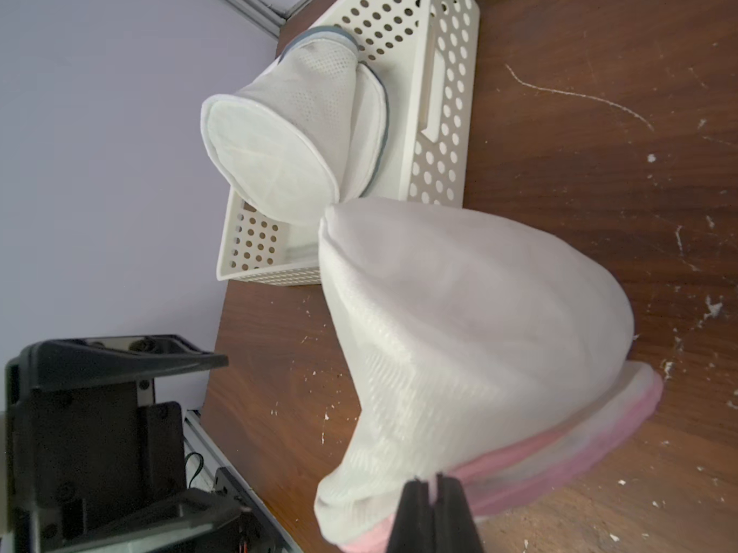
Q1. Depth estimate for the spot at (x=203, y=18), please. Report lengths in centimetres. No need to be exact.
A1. 72 centimetres

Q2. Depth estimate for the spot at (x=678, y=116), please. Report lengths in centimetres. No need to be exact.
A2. 20 centimetres

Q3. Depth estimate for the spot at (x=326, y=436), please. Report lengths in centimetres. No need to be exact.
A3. 39 centimetres

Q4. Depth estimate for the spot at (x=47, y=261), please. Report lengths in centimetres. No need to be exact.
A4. 62 centimetres

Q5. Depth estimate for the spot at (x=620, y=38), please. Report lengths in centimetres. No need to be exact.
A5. 24 centimetres

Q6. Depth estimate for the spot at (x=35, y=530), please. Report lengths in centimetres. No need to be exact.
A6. 17 centimetres

